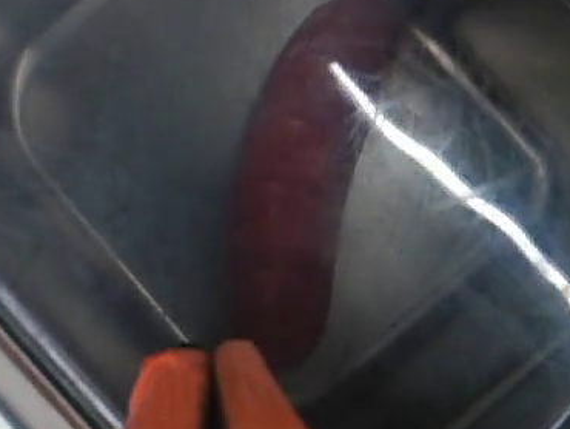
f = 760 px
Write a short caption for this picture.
A gripper reaches toward a reddish sausage-like item in a metal tray.

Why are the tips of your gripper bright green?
They aren't green; my gripper tips are orange.

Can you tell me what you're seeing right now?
I see a curved, dark red sausage-shaped item in a shiny metal tray, apparently behind a clear, reflective surface, with my two orange gripper fingers at the bottom edge.

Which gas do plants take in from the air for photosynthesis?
Plants take in carbon dioxide.

please estimate depth for the red sausage at (305, 175)
Answer in cm.
17.7 cm

